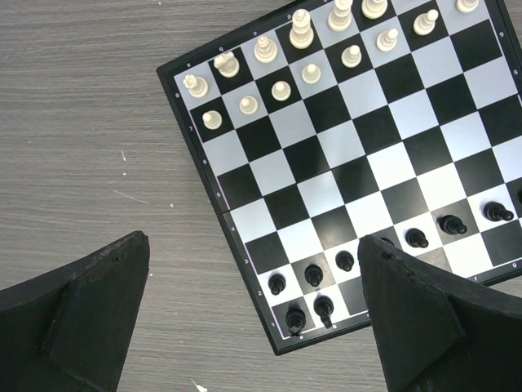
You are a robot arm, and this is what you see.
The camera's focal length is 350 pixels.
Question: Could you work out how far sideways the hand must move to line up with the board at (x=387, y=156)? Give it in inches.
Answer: right: 4.3 inches

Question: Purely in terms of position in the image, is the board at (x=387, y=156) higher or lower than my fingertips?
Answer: higher

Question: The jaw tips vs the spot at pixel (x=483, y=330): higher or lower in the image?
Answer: higher

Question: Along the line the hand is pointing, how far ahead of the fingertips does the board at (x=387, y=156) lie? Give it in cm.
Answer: around 13.3 centimeters

